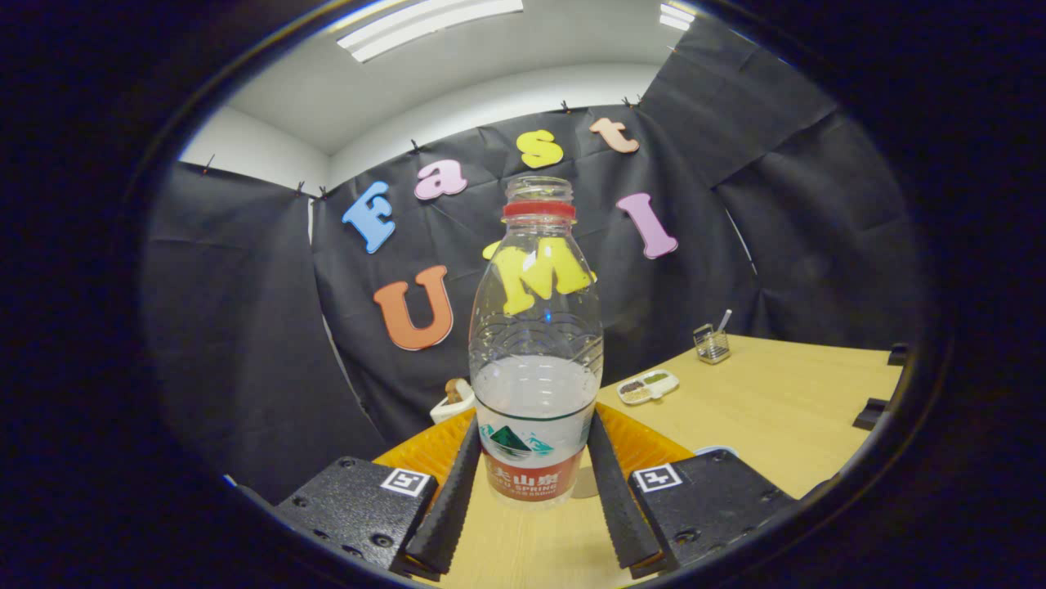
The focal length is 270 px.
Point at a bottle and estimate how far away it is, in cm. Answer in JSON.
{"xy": [535, 352], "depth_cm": 10.2}
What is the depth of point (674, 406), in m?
0.505
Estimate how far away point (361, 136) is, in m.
1.147
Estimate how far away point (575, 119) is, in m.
1.049
